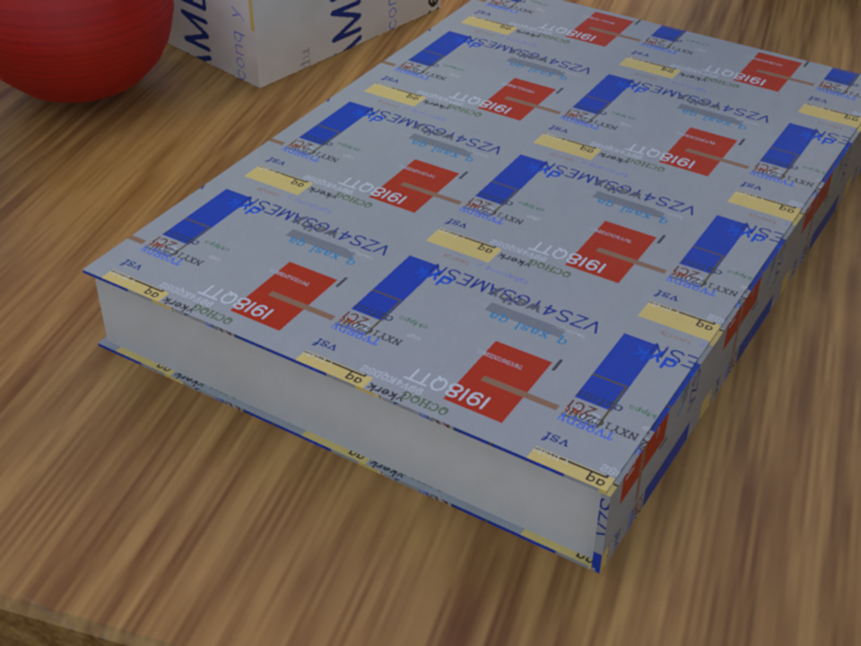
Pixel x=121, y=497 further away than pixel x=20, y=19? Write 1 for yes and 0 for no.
0

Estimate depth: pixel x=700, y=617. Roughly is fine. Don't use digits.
twenty-five centimetres

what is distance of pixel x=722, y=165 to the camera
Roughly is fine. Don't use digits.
thirty-four centimetres

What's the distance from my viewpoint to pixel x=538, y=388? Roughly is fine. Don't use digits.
twenty-seven centimetres

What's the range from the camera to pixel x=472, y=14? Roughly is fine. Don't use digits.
forty-two centimetres

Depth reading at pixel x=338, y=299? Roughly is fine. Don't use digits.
twenty-nine centimetres

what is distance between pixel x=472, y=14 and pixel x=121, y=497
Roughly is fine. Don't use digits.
twenty-two centimetres

